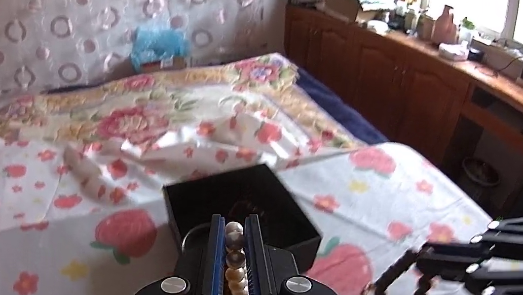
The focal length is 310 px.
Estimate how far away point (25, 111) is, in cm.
108.7
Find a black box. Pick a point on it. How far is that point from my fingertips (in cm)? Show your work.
Where the fingertips would meet: at (234, 227), depth: about 13.1 cm
Black box: at (236, 194), depth: about 37.1 cm
Forward = object depth - fingertip depth = 37.1 - 13.1 = 24.0 cm
Right of the fingertips: about 0.2 cm
Down from the fingertips: about 2.3 cm
Straight-line distance = sqrt(forward^2 + right^2 + down^2) = sqrt(24.0^2 + 0.2^2 + 2.3^2) = 24.1 cm
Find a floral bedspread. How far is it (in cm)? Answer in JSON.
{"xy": [62, 207], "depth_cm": 69.5}
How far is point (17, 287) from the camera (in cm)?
26.0
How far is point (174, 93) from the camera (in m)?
1.287
